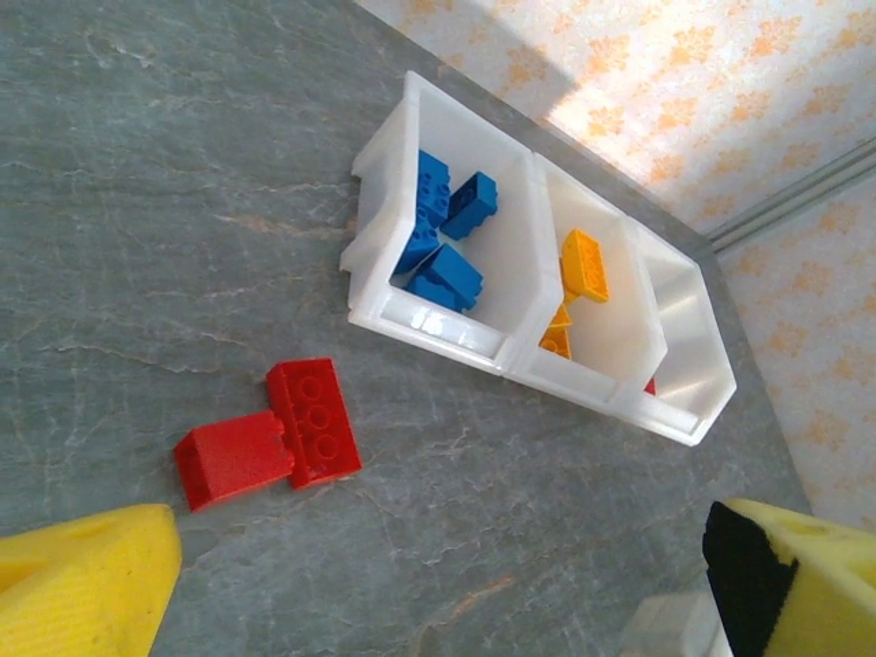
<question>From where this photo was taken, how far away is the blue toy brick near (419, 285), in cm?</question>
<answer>~35.1 cm</answer>
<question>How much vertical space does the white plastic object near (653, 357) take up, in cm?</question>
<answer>~8.1 cm</answer>
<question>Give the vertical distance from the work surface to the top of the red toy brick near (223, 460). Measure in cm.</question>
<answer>~3.2 cm</answer>
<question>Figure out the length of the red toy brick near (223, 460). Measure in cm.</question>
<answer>~4.7 cm</answer>
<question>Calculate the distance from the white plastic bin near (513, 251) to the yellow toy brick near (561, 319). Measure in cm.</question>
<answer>~7.2 cm</answer>
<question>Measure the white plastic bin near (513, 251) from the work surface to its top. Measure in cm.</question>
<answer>~7.9 cm</answer>
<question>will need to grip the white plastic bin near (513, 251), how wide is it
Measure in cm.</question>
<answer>~16.2 cm</answer>
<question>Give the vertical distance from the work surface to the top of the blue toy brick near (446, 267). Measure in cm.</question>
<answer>~3.5 cm</answer>
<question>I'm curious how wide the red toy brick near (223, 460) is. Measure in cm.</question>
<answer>~3.2 cm</answer>
